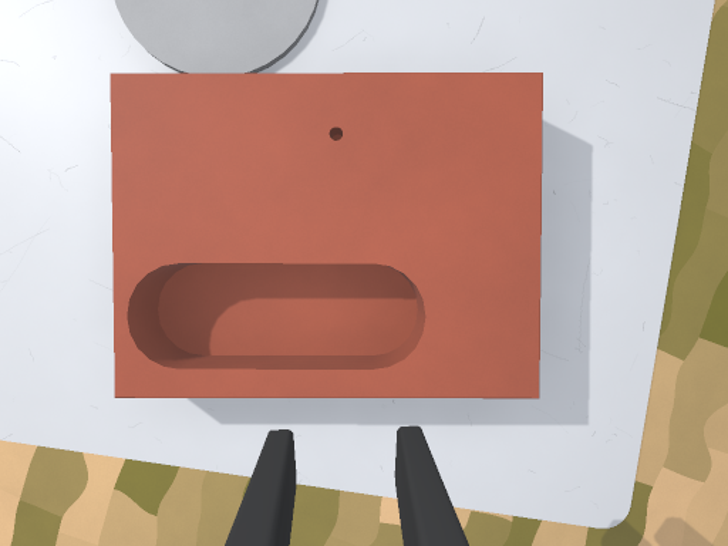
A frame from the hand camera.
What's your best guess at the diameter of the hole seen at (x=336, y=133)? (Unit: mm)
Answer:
6
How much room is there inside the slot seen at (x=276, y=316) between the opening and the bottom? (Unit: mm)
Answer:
26
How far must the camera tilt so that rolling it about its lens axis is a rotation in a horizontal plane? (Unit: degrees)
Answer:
1
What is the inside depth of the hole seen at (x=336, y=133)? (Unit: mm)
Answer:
10
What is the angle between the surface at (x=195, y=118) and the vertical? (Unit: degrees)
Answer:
90
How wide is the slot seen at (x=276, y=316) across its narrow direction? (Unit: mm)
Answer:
44
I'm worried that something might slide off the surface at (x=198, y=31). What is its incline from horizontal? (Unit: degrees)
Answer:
0
